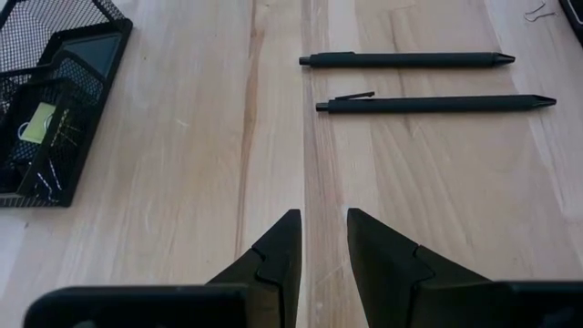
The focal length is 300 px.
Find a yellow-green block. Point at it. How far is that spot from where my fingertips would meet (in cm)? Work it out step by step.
Where the fingertips would meet: at (321, 219), depth ~ 11.0 cm
Yellow-green block: at (39, 120), depth ~ 23.9 cm
Forward = object depth - fingertip depth = 23.9 - 11.0 = 12.9 cm
Right of the fingertips ~ -21.9 cm
Down from the fingertips ~ -5.7 cm
Total distance = sqrt(forward**2 + right**2 + down**2) = sqrt(12.9**2 + (-21.9)**2 + (-5.7)**2) = 26.0 cm
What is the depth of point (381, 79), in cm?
21.5
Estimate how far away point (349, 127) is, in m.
0.21
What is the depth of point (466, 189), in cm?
17.4
